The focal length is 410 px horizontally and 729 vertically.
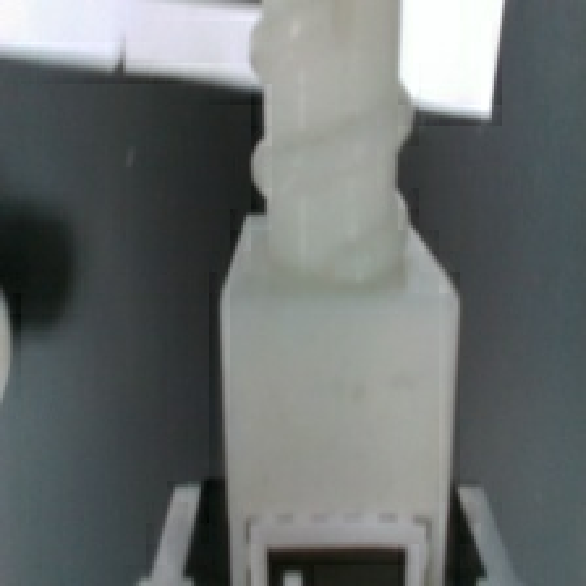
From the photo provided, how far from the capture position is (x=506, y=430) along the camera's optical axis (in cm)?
14.2

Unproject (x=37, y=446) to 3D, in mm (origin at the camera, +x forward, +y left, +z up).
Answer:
(142, 89, -30)

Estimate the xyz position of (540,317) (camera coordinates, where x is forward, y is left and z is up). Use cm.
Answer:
(13.5, -7.9, -0.5)

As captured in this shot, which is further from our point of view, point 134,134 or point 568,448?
point 568,448

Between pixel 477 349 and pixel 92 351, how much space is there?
4.99 inches

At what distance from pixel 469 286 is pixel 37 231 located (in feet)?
0.446

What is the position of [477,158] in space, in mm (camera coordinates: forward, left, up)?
(125, -55, 22)

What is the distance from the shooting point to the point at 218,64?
0.119 meters

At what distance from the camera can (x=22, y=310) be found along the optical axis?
133 millimetres

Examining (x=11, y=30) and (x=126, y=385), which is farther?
(x=126, y=385)

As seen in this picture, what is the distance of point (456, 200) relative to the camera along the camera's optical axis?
0.420ft

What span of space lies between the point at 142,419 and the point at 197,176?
5.2cm

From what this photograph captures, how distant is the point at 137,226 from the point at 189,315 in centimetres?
2.2

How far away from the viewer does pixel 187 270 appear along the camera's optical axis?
13.1cm

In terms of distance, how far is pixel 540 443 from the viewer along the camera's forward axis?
0.143 meters

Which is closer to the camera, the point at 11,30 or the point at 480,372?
the point at 11,30

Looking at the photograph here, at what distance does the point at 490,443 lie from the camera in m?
0.143

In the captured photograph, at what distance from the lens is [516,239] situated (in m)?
0.130

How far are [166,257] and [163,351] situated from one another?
0.018m

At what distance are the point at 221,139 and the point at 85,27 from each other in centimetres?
4.1

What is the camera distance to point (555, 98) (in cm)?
12.2
